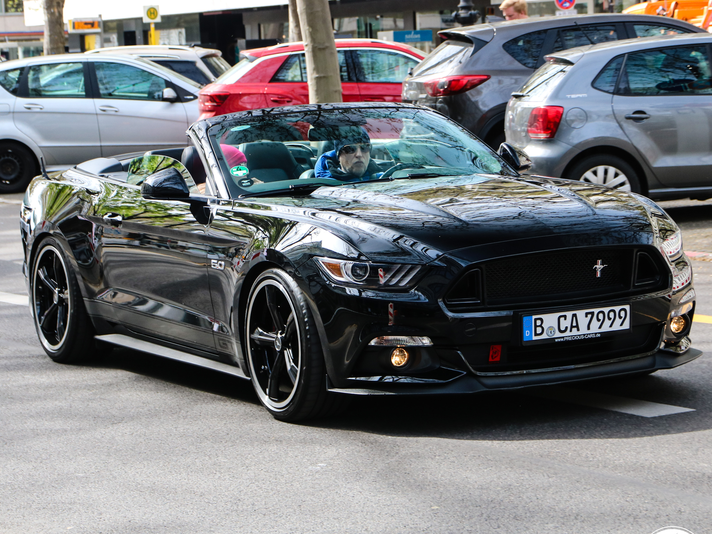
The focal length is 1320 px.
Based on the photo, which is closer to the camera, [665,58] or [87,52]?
[665,58]

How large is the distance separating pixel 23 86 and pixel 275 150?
41.3 feet

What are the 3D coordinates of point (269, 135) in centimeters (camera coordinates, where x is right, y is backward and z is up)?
(-44, -680, 68)

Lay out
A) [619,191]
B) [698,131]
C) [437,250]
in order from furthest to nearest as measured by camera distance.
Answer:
[698,131], [619,191], [437,250]

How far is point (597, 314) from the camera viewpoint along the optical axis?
18.1 ft

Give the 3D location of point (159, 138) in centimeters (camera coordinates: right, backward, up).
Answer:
(-275, -1852, 180)

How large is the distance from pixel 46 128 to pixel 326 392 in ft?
44.5

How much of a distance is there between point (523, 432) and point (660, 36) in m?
7.57

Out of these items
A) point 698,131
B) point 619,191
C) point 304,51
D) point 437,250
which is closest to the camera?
point 437,250

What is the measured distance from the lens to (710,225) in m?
12.1

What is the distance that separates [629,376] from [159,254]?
2.45 metres

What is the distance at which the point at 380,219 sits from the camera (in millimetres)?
5642

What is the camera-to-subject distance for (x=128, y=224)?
700cm

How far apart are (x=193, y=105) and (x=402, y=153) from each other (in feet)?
40.3

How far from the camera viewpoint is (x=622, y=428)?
550 cm

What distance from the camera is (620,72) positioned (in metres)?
11.9

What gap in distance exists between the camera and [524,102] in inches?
475

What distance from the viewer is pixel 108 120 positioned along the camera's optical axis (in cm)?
1841

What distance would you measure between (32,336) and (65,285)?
1027 millimetres

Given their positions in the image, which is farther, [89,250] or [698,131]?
[698,131]

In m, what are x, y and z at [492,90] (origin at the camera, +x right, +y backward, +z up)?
(1.43, -13.89, 1.86)

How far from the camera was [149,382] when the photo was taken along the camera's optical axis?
7.12 m

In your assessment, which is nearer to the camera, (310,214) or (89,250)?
(310,214)
